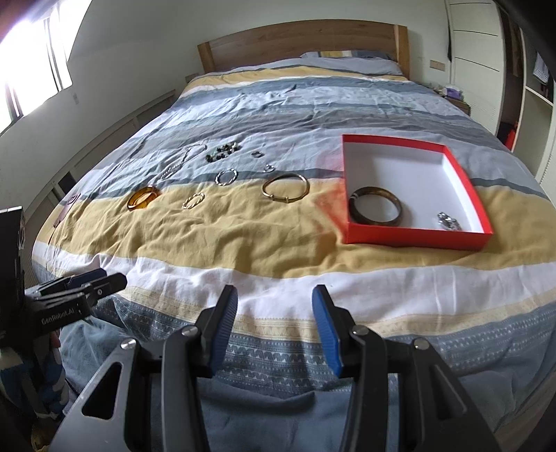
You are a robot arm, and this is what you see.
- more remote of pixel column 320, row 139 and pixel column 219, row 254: Pixel column 320, row 139
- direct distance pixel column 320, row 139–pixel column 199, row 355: 17.4in
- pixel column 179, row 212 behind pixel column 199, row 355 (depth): 10.1in
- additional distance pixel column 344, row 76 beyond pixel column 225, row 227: 28.6in
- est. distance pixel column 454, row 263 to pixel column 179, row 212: 15.6in
